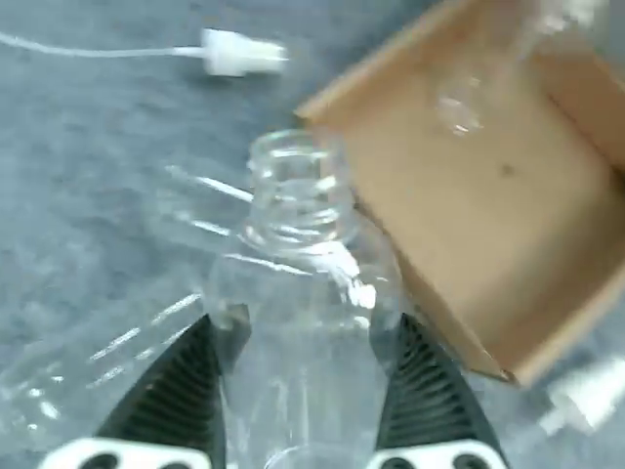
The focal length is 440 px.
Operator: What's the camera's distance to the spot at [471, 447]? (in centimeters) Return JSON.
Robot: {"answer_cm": 7.8}
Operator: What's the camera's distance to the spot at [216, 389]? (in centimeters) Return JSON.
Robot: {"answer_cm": 9.5}
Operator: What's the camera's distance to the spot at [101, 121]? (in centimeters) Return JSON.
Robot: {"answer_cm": 23.3}
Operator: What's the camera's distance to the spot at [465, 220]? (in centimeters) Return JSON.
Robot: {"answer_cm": 24.6}
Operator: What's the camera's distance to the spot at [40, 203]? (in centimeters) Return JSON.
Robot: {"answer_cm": 22.1}
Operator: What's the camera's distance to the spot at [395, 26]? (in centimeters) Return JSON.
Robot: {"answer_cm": 26.8}
